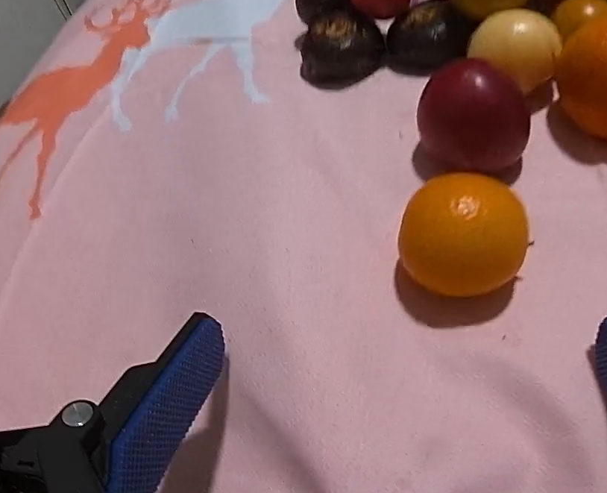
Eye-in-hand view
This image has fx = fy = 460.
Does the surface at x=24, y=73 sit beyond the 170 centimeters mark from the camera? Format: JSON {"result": false}
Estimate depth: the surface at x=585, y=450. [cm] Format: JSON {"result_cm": 9.3}
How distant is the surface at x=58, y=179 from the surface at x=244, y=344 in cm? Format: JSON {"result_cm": 14.9}
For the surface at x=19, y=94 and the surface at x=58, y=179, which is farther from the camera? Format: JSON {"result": "surface at x=19, y=94"}
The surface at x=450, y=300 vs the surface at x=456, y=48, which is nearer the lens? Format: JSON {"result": "surface at x=450, y=300"}
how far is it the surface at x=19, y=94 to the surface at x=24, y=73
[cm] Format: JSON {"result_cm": 112.7}
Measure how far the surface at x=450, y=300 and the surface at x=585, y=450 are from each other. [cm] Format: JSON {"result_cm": 5.9}
